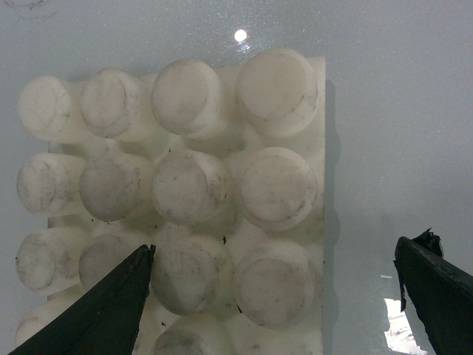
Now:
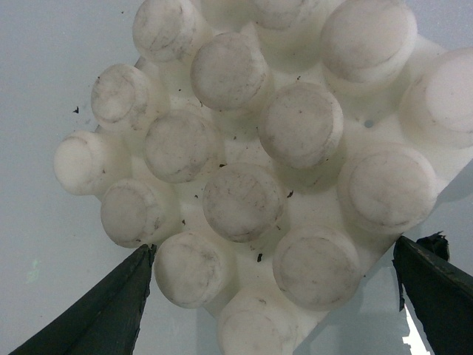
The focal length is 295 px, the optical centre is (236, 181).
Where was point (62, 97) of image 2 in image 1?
out of view
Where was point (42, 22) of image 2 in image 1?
out of view
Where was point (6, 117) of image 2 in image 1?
out of view
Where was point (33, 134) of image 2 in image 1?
out of view
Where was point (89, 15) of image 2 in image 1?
out of view
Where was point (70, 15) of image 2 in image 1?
out of view
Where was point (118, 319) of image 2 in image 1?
on the gripper
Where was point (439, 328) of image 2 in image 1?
on the gripper
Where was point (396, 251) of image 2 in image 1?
on the gripper
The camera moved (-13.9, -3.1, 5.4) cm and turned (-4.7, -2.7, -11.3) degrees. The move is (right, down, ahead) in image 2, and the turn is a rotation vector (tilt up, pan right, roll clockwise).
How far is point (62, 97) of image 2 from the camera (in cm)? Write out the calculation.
Same point in image 1: out of view, so can't triangulate
Depth by eye ~ 16.3 cm
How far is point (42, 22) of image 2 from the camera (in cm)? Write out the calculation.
Same point in image 1: out of view, so can't triangulate
Depth by eye ~ 16.7 cm
